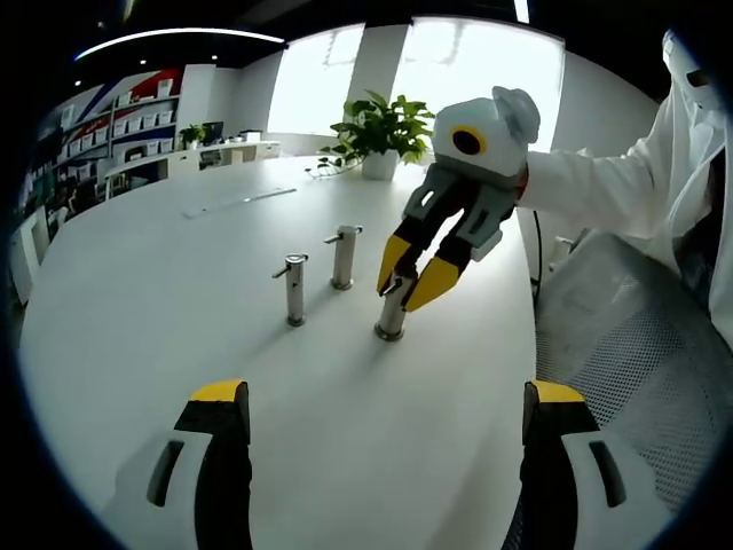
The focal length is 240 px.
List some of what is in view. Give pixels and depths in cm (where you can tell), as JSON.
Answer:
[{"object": "potted plant", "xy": [372, 127], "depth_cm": 75.0}, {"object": "mesh chair", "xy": [624, 332]}]

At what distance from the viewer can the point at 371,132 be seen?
754 millimetres

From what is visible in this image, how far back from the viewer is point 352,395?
6.15 inches

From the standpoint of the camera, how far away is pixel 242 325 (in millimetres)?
185

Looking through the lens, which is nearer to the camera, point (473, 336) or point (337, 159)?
point (473, 336)

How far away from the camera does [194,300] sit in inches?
7.49

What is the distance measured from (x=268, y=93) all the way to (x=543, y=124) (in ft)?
14.138

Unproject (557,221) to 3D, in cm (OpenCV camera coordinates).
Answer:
(173.3, -57.9, 189.1)

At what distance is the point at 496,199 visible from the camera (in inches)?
6.95

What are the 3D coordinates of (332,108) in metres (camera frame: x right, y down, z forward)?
(-0.671, -2.358, 2.672)

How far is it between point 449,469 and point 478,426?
0.140 ft

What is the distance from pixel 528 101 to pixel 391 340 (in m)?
0.232

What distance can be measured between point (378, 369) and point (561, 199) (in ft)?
0.884

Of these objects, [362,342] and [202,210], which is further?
[202,210]

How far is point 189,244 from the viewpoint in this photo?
0.270m

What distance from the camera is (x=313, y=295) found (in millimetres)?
241

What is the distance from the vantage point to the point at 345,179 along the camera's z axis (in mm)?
774

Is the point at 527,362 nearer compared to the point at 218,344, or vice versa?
the point at 218,344
